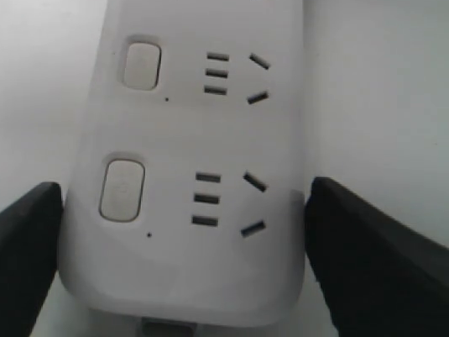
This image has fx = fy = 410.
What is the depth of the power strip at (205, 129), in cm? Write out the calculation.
True span ≈ 6.4 cm
Endpoints: (84, 129), (301, 129)
Apparent span = 301 - 84 = 217 px
Distance from the camera = focal length · true span / apparent span = 410 · 6.4 / 217 = 12.1 cm
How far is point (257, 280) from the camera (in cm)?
10.7
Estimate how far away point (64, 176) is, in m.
0.149
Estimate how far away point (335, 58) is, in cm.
17.7
